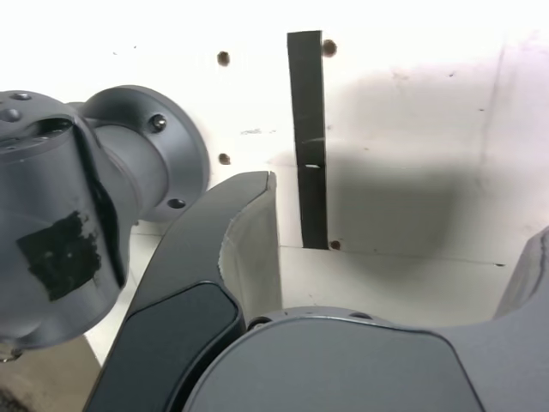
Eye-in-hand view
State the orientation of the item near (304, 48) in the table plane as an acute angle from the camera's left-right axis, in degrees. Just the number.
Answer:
84
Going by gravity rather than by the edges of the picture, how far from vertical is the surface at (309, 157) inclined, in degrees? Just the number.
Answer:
90
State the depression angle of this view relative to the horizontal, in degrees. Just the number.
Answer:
57
